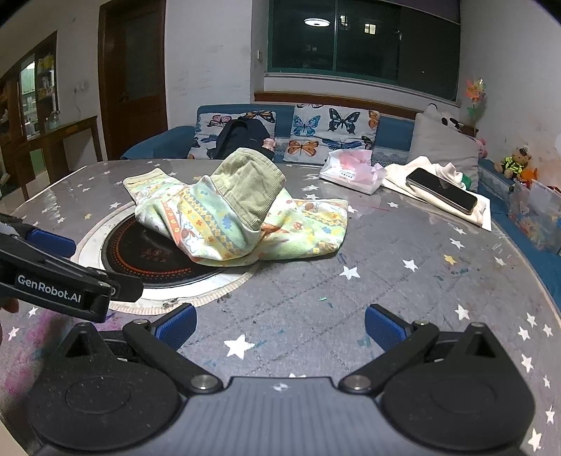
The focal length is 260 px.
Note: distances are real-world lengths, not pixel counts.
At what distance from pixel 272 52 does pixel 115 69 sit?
1652 mm

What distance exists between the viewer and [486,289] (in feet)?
0.84

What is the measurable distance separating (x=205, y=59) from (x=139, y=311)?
2161mm

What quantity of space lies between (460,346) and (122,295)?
17.2 cm

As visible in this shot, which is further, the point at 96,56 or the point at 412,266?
the point at 96,56

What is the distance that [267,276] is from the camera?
10.89 inches

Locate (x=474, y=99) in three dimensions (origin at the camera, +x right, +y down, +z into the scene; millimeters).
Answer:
(1568, -1149, 1408)

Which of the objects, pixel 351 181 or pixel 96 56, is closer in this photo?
pixel 351 181

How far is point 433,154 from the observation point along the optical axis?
1.51m

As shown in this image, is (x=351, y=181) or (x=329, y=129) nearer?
(x=351, y=181)

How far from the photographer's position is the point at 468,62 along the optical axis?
1.57 m

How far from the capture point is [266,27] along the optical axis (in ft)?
6.09

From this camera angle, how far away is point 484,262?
304 mm

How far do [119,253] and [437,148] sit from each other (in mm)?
1914

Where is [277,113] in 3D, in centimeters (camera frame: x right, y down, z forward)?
(-1.9, -93.0, 171.0)

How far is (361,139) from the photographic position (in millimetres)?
1637

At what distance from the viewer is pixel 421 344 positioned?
70mm

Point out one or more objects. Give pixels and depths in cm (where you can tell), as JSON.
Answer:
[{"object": "plastic bag", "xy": [351, 172], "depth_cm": 48.3}, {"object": "clear box", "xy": [536, 217]}, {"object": "phone", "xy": [441, 189], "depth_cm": 46.2}]
